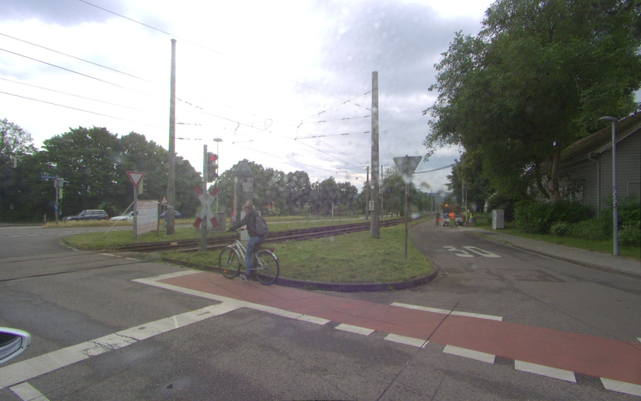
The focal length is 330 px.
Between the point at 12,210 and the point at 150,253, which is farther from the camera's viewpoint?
the point at 12,210

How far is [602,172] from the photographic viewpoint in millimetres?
18104

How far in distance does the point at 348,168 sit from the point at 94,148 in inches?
1544

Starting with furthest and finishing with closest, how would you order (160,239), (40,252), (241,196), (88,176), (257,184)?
(257,184) → (88,176) → (241,196) → (160,239) → (40,252)

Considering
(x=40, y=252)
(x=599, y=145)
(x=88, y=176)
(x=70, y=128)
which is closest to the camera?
(x=40, y=252)

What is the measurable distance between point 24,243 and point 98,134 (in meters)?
45.0

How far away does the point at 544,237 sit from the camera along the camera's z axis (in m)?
17.8

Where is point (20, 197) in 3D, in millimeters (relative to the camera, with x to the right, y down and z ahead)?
(-43527, -1193, 47521)

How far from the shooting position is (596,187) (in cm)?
1886

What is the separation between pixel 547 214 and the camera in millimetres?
19187

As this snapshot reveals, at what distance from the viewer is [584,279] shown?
796 centimetres

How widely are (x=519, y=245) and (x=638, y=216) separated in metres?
4.40

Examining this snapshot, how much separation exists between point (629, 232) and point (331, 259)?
1174 cm

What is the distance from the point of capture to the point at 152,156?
55097 millimetres

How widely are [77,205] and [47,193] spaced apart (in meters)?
5.15

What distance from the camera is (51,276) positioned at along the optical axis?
7416 millimetres

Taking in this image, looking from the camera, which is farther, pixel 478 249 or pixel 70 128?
pixel 70 128

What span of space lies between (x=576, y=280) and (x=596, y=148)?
15.3 meters

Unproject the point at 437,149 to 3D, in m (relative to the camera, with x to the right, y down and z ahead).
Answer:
(9.21, -4.37, 25.97)

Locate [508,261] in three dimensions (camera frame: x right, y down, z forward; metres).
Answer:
(6.22, 1.74, 10.89)

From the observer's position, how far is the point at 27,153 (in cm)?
4674

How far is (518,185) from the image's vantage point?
21452mm

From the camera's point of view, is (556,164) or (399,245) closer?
(399,245)
